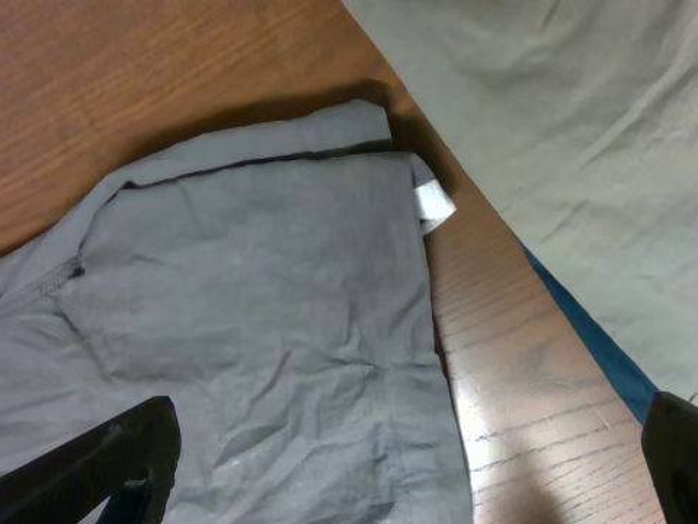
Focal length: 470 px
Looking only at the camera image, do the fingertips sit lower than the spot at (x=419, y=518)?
no
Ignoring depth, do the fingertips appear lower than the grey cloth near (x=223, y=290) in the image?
yes
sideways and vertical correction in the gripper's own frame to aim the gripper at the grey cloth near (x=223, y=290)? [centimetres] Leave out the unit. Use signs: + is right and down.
(-13, 9)
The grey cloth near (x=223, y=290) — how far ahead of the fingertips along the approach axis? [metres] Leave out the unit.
0.22
